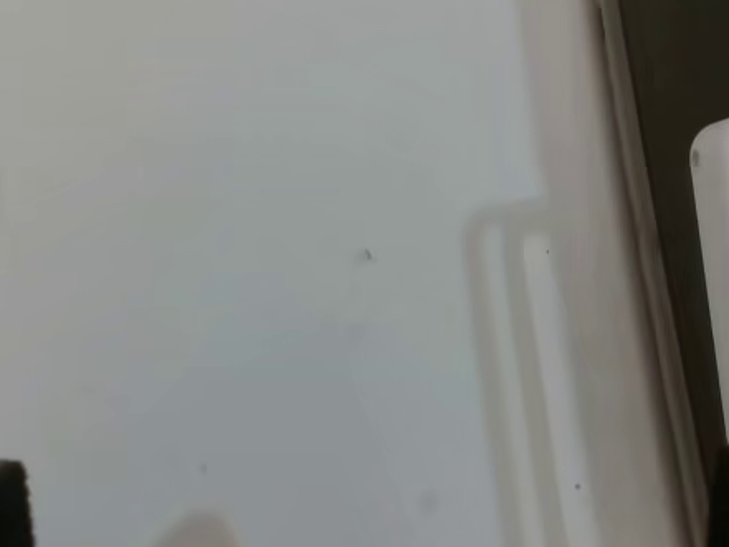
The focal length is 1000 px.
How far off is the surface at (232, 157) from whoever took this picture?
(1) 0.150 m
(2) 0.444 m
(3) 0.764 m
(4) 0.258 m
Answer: 4
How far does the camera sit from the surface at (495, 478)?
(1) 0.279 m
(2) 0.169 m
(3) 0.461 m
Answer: 1
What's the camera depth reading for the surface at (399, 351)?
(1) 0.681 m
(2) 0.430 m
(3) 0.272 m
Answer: 3
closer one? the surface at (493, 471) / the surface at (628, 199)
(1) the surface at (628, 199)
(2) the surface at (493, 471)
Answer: 2
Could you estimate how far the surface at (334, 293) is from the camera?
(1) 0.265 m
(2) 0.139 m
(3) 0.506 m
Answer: 1
